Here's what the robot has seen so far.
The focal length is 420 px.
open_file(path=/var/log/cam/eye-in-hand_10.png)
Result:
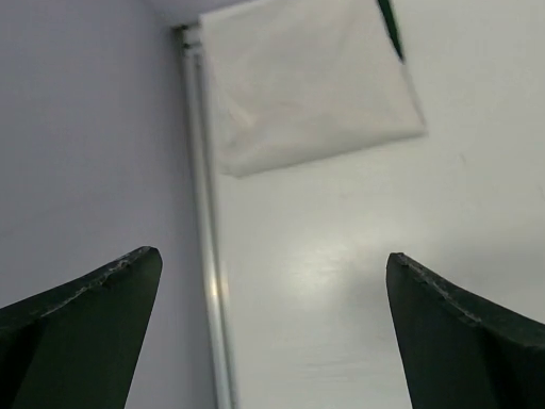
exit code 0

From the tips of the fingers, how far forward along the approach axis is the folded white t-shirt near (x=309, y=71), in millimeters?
353
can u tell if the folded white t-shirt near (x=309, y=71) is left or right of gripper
right
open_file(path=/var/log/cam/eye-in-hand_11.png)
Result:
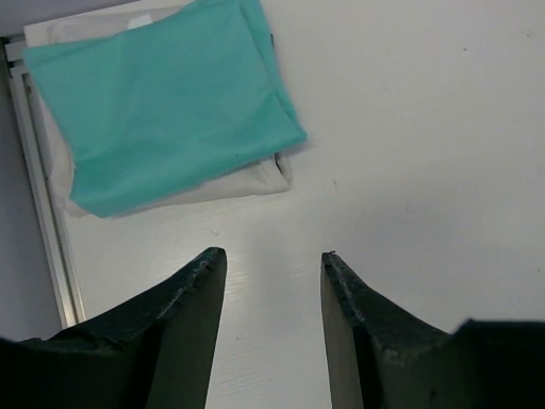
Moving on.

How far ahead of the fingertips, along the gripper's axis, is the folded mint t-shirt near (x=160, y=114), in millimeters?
243
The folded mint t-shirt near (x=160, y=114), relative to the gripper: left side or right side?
left
